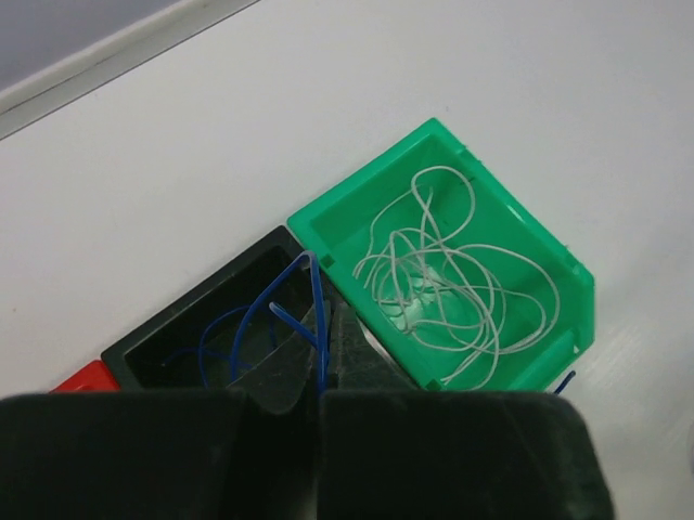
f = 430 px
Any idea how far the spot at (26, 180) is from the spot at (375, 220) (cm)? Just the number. 27.1
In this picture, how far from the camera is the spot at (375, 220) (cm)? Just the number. 31.8
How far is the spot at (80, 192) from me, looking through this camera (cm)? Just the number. 32.4
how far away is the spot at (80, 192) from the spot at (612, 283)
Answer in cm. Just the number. 41.5
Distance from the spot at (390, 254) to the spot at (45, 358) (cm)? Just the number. 24.9
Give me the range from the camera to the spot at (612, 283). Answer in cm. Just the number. 32.3
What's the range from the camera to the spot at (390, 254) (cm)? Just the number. 30.1
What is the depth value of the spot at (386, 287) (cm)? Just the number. 30.6
